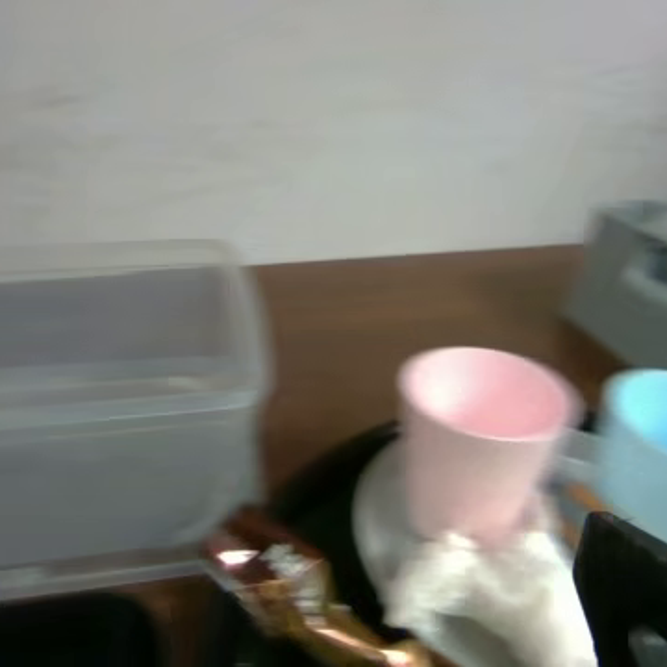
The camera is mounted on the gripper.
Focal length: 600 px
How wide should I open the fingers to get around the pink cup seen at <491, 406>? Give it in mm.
74
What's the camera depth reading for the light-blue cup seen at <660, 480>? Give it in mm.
260
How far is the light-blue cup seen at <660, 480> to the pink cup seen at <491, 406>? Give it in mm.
83
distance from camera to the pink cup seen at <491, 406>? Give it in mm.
318
